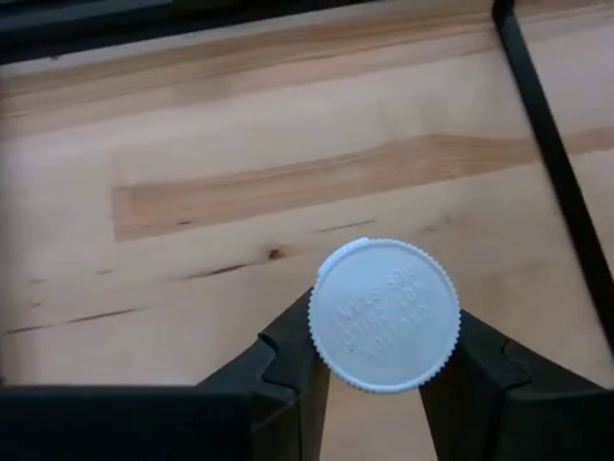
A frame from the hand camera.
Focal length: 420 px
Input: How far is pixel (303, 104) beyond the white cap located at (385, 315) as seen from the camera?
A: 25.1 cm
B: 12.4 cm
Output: B
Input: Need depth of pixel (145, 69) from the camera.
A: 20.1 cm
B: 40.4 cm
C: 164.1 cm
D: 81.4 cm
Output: A
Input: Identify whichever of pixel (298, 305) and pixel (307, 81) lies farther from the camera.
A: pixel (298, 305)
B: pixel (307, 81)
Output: B
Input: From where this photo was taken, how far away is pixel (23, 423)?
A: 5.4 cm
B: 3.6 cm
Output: B
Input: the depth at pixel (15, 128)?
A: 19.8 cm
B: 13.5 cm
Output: A
